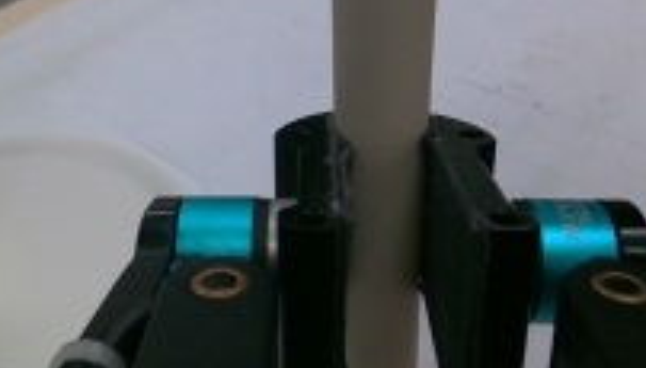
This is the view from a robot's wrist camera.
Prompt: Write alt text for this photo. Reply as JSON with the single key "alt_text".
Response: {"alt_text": "Close-up of a robot gripper's black jaws on either side of a pale upright rod, above a whitish surface."}

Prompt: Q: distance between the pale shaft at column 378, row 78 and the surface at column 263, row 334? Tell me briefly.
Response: The distance is about 4 centimeters.

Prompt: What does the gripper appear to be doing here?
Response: Gripping a pale rod

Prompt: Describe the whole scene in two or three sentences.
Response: Two black gripper fingers with shiny teal joints come in from the lower left and right, closing around a smooth, pale rod. Behind them is a whitish surface with a few faint marks, and a pale, curved shape shows at the left.

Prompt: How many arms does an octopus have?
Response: An octopus has eight arms.

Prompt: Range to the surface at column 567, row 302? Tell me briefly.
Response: That's 7 centimeters.

